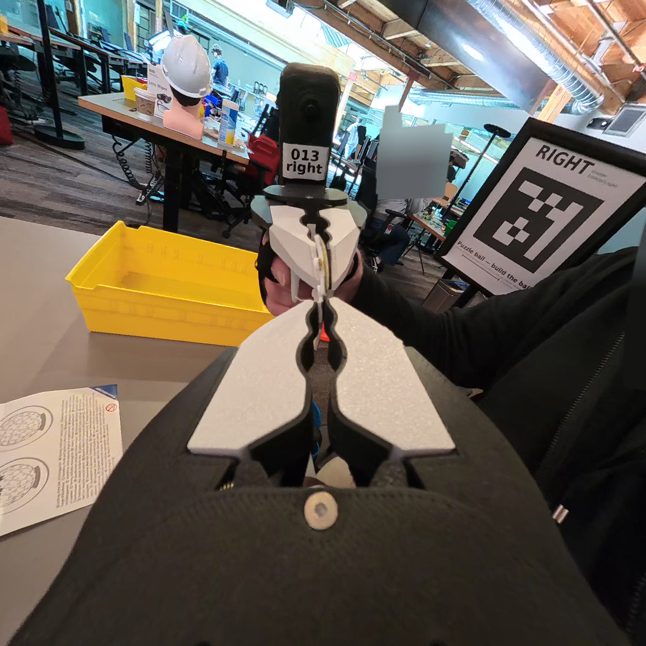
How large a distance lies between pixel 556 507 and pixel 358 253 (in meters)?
0.315

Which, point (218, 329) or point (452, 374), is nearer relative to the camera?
point (452, 374)

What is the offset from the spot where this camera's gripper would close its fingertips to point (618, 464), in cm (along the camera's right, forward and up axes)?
(27.8, 11.2, -14.3)

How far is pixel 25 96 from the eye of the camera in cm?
304.2

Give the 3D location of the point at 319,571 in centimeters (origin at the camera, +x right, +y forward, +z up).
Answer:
(0.0, 4.2, -3.9)

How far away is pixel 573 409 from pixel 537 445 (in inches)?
2.14

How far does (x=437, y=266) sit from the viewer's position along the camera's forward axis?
4343 mm

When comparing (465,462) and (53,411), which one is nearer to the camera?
(465,462)

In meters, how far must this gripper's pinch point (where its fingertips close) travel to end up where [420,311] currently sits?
0.304

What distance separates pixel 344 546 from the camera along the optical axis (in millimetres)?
45

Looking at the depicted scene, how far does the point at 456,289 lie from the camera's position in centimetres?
245.7

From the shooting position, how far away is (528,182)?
0.540 metres

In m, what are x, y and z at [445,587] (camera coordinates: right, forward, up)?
(0.018, 0.041, -0.040)

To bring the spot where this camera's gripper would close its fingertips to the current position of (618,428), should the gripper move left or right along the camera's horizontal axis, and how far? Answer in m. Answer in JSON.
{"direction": "right", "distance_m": 0.292}

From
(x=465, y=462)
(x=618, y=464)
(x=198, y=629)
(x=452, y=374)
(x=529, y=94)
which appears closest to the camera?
(x=198, y=629)

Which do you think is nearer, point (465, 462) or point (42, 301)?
point (465, 462)

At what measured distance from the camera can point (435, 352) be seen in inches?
16.35

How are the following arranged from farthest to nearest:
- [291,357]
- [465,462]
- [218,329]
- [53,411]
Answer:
[218,329] > [53,411] > [291,357] > [465,462]

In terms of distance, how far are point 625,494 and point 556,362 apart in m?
0.139

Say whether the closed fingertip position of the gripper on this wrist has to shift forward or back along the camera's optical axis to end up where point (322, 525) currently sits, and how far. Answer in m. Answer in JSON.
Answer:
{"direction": "back", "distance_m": 0.092}

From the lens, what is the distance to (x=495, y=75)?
3893 millimetres

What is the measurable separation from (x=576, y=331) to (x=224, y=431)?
431 millimetres

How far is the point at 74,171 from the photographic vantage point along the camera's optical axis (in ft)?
7.861

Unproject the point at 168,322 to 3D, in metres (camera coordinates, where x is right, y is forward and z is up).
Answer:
(-0.250, 0.438, 0.001)

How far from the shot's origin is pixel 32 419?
0.310m

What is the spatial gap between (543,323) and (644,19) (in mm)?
5967

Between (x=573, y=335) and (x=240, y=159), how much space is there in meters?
1.706
